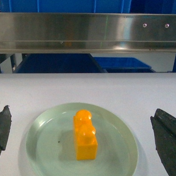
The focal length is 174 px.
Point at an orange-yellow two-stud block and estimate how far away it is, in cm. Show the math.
Location: (86, 135)
Edges: (81, 109), (88, 159)
Apparent span = √((88 − 81)² + (159 − 109)²) = 50 px
True span ≈ 7.9 cm
Depth = focal length × true span / apparent span = 174 × 7.9 / 50 = 27.5 cm
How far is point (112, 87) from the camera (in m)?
0.46
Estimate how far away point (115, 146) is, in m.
0.30
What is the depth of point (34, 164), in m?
0.26
